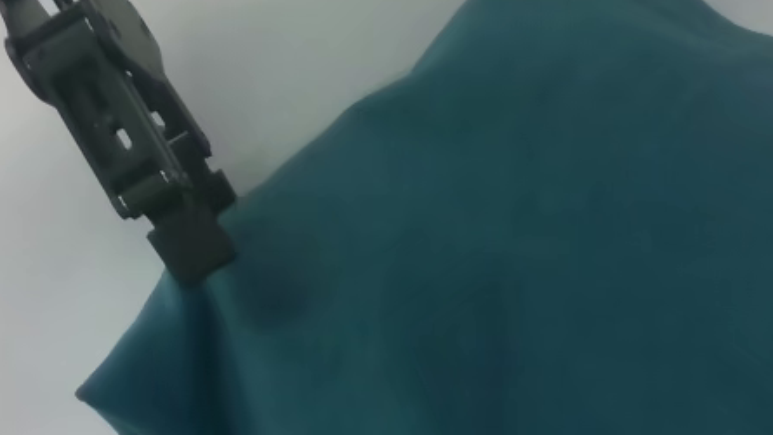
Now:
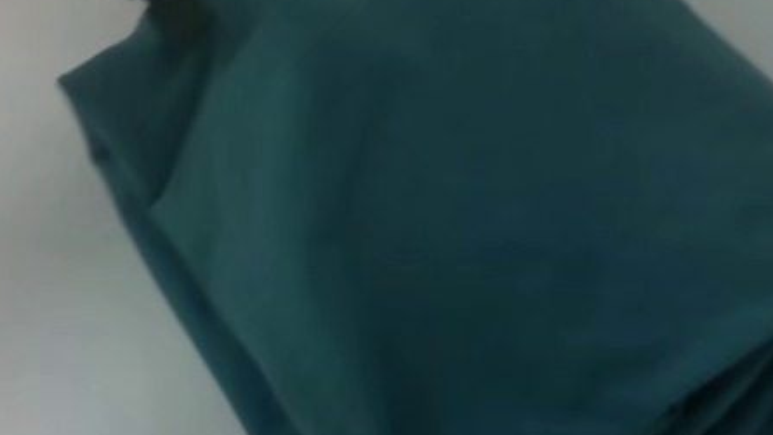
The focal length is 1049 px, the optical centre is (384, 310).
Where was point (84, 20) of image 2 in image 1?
out of view
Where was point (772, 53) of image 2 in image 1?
out of view
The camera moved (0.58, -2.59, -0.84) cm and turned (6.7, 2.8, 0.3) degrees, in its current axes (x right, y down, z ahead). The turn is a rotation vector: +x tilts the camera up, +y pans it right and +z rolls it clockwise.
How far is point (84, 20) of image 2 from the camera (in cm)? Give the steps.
Same point in image 1: out of view, so can't triangulate
Depth by eye ≈ 50.3 cm
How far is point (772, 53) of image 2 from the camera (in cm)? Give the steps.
Same point in image 1: out of view, so can't triangulate
Depth by eye ≈ 43.7 cm
